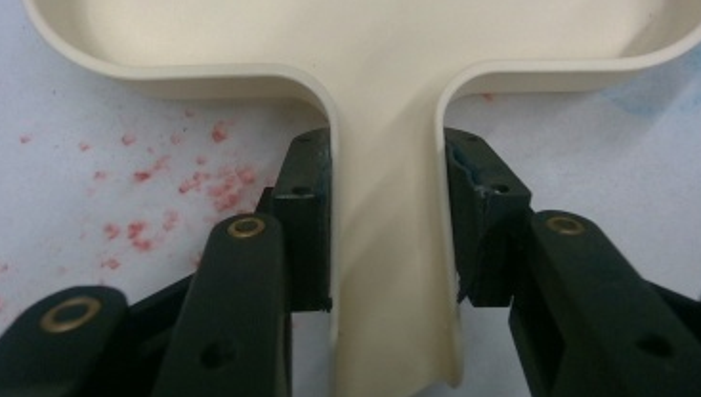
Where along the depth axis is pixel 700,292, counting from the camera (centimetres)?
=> 11.0 cm
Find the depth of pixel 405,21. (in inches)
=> 4.3 in
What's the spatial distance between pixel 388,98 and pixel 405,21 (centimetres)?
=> 2.2 cm
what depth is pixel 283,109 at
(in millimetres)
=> 114 mm
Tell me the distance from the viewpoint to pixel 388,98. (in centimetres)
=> 10.7 cm
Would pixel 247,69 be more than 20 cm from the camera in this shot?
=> no
